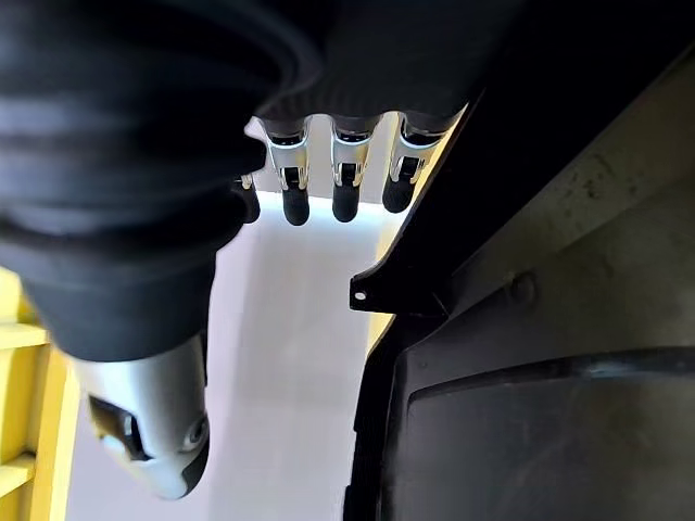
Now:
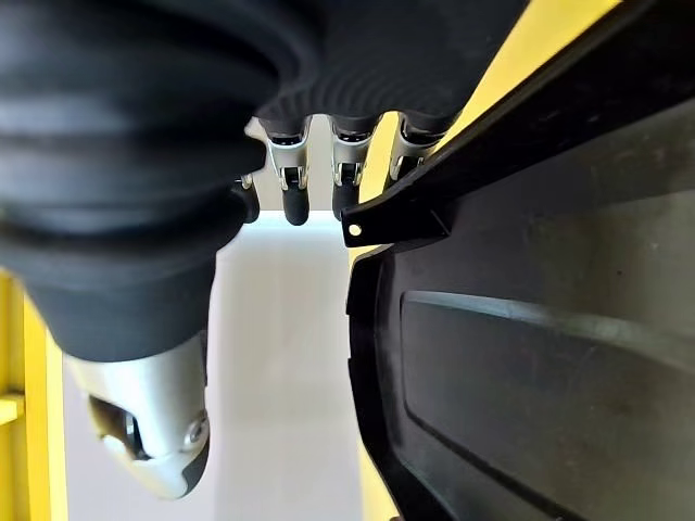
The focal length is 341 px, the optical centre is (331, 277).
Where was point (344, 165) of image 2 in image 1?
on the gripper
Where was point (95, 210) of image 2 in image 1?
on the gripper
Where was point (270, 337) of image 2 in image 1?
[290, 317]
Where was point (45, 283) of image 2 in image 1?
on the gripper
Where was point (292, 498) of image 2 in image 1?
[289, 479]
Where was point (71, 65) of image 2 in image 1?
on the gripper
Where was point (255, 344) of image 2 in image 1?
[274, 322]
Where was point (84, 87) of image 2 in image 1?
on the gripper
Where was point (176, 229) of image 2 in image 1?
on the gripper
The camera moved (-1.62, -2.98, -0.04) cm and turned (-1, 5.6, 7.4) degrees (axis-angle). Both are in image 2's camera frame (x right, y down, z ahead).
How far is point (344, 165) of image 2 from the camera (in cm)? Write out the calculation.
Same point in image 1: it moves with the camera, so can't triangulate
Depth: about 14.0 cm
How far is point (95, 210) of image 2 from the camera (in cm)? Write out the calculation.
Same point in image 1: it moves with the camera, so can't triangulate
Depth: about 4.9 cm
